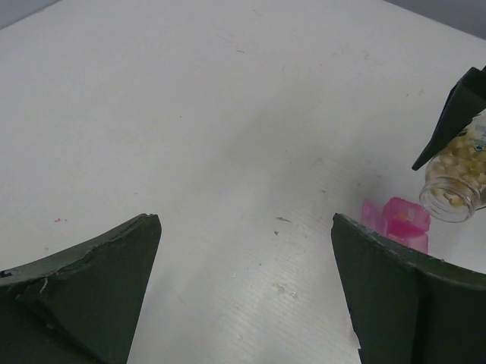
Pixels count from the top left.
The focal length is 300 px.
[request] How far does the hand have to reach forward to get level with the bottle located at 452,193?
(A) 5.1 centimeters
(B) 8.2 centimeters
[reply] (A)
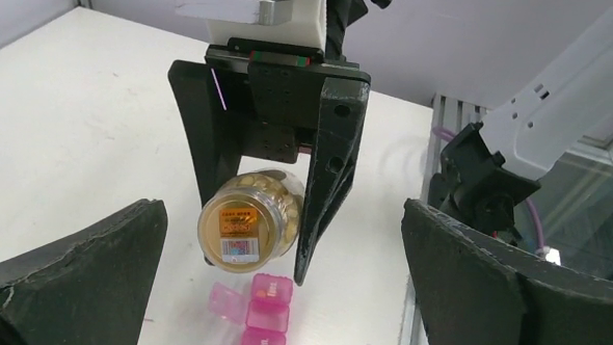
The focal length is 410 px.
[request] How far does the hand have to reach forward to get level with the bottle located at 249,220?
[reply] 1.6 centimeters
